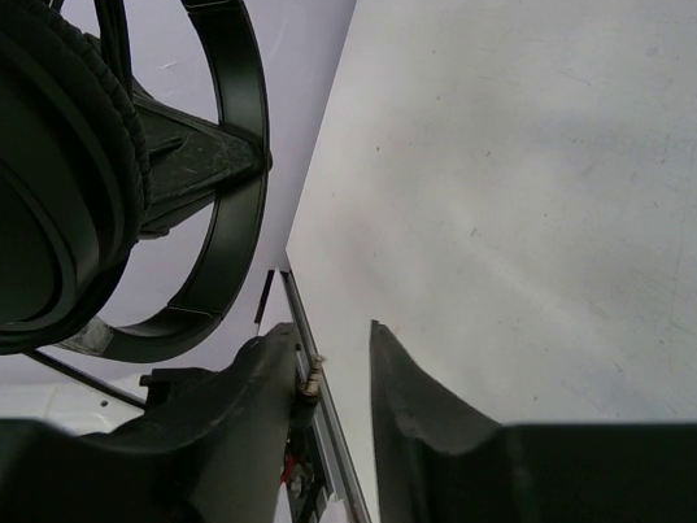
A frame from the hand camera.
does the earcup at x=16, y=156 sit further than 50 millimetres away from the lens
Yes.
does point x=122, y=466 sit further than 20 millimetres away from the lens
Yes.
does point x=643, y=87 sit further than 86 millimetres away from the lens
Yes.
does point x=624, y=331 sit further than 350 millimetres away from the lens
No.
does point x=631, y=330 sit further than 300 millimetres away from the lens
No.
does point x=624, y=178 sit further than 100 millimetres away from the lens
Yes.
